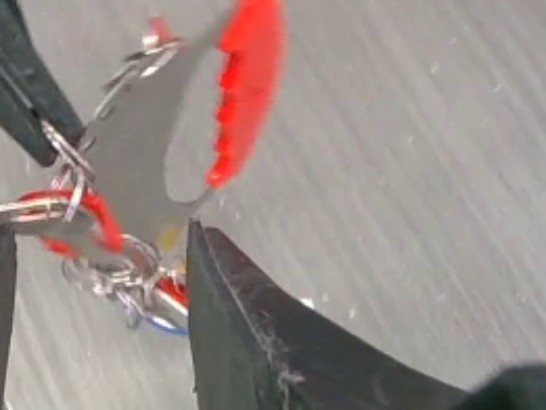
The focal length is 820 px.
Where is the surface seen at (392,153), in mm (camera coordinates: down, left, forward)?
(-34, -75, 555)

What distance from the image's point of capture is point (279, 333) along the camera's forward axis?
3.75 inches

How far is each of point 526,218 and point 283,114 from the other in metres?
0.164

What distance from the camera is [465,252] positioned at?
1.788 ft

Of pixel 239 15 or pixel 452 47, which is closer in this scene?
pixel 239 15

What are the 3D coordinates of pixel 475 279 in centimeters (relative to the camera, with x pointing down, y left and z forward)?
(4.4, -12.1, 54.2)

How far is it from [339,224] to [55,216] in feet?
1.166

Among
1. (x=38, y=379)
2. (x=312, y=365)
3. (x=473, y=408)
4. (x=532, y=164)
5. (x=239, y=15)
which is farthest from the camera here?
(x=532, y=164)

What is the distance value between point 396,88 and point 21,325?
0.947ft

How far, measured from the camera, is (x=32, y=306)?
49.8cm

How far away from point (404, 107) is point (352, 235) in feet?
0.311

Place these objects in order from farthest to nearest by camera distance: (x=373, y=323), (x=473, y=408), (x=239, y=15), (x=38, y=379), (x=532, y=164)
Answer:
(x=532, y=164) > (x=373, y=323) > (x=38, y=379) > (x=239, y=15) > (x=473, y=408)

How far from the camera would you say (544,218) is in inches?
21.96

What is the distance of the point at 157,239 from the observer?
22.7 cm

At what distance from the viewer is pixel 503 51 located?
1.917 ft

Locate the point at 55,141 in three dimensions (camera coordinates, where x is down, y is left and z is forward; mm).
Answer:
(-15, 50, 185)

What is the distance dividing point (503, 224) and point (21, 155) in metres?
0.309

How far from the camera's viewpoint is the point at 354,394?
0.076m

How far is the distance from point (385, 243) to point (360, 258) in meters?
0.019

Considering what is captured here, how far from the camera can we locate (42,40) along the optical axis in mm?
543

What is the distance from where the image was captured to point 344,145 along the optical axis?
0.552 metres

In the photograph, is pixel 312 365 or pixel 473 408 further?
pixel 312 365
